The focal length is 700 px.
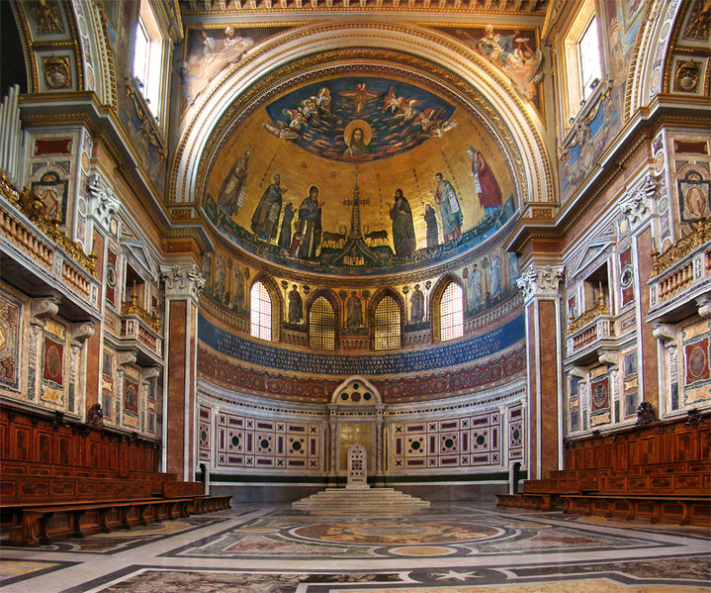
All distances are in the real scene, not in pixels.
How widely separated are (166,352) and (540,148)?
648 inches

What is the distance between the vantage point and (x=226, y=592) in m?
6.80

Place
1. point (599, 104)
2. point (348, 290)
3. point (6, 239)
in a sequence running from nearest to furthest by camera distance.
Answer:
point (6, 239) < point (599, 104) < point (348, 290)

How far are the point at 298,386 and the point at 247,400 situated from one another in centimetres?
337

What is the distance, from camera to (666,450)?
17281 mm

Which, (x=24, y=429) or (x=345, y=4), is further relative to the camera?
(x=345, y=4)

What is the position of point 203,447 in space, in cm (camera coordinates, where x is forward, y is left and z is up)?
(2855, 622, -618)

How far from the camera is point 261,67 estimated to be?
2844cm

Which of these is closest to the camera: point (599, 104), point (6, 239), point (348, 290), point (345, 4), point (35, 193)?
point (6, 239)

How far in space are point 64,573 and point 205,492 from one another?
20.3 metres

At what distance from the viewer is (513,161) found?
93.7 ft

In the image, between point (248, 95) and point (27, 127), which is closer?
point (27, 127)

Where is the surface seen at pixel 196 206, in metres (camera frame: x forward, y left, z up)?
(26.89, 6.13, 3.46)

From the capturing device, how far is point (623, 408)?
20609 millimetres

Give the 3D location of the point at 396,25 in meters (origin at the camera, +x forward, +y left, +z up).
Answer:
(28.98, -1.68, 11.24)

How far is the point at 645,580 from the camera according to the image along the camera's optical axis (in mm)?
7133

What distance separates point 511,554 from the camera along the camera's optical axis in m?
9.45

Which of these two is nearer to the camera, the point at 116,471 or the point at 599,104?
the point at 116,471

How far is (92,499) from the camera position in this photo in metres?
14.9

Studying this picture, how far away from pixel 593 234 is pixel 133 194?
15.4 meters

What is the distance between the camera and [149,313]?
81.0 feet

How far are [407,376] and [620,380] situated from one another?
48.4 feet

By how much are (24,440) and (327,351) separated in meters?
22.2
